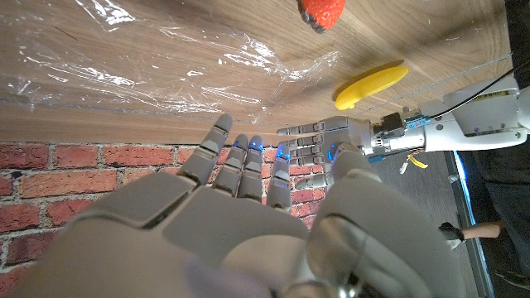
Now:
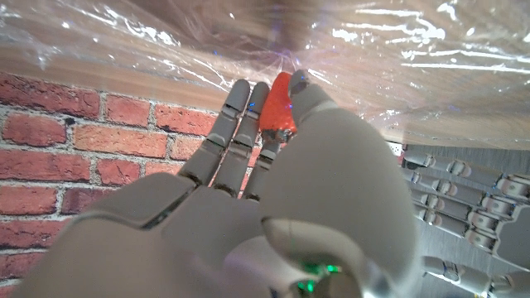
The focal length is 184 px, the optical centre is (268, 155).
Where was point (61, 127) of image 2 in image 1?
[7, 180]
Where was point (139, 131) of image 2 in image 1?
[89, 171]
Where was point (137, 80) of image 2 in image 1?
[91, 120]
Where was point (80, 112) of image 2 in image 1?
[28, 165]
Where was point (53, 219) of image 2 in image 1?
out of view
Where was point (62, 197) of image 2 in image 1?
[8, 248]
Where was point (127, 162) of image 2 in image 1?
[79, 201]
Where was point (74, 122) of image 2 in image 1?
[21, 174]
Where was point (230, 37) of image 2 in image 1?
[152, 76]
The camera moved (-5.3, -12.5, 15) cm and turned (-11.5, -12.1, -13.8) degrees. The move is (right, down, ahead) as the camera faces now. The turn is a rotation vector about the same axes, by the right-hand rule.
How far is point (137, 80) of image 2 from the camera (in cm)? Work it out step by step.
Match in image 1: (91, 120)
Lens distortion: small, but non-square pixels can throw off triangulation
Depth: about 28.3 cm
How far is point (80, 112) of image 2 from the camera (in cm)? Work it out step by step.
Match in image 1: (28, 165)
Lens distortion: small
Corrected for the turn = (28, 165) rotated by (11.5, 12.1, 13.8) degrees = (113, 86)
Disparity in x = 113 - 80 = 33 px
Pixels from centre = 113 - 268 = -155 px
Depth = (focal length * move right - pixels from centre * move ahead) / disparity = (184 * (-5.3) - (-155) * 15) / 33 = (-975.2 - (-2325)) / 33 = 1349.8 / 33 = 40.9 cm
